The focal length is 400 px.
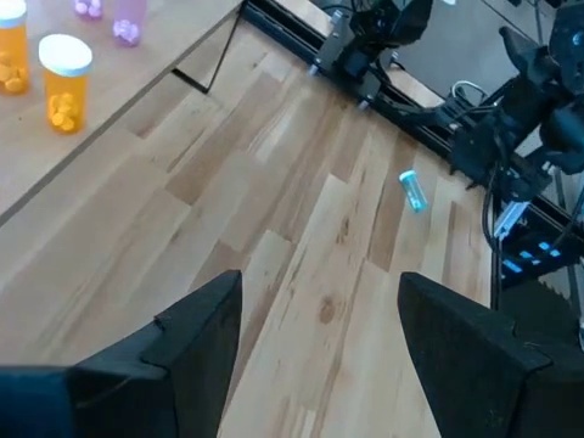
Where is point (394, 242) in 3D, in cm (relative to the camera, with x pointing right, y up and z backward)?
(14.8, -3.4, -56.9)

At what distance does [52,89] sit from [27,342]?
0.215 meters

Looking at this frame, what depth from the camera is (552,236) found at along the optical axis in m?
0.768

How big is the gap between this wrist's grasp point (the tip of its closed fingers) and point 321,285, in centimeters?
37.4

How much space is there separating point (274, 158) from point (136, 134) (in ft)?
0.583

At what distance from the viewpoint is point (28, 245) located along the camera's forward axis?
0.357 m

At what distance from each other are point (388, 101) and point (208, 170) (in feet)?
1.235

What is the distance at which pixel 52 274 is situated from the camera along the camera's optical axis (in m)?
0.355

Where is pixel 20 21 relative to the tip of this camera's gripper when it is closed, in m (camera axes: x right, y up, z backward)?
(-0.164, 0.132, -0.112)

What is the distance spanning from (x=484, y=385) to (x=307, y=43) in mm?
702

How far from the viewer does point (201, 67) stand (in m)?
0.563

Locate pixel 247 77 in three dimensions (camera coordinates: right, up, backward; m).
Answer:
(-0.067, 0.215, -0.598)

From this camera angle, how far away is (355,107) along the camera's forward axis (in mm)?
689

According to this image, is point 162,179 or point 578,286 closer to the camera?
point 162,179

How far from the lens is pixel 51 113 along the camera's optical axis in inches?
10.01

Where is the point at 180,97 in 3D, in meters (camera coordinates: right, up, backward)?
(-0.147, 0.160, -0.520)

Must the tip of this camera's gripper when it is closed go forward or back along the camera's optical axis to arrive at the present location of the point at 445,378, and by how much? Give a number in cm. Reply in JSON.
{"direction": "back", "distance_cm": 2.8}

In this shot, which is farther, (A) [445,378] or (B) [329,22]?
(B) [329,22]

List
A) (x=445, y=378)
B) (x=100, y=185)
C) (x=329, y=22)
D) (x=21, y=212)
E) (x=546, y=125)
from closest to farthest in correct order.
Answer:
(x=445, y=378) < (x=21, y=212) < (x=100, y=185) < (x=546, y=125) < (x=329, y=22)

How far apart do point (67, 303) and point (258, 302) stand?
0.184 meters

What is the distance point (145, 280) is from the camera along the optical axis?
389 mm

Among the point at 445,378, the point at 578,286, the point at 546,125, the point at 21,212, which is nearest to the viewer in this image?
the point at 445,378

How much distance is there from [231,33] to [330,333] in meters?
0.481

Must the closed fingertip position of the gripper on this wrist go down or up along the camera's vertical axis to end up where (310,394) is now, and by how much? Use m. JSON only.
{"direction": "down", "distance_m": 0.163}

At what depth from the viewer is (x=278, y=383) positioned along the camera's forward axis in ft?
1.306

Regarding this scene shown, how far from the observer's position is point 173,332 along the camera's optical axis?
6.9 cm

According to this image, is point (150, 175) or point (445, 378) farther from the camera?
point (150, 175)
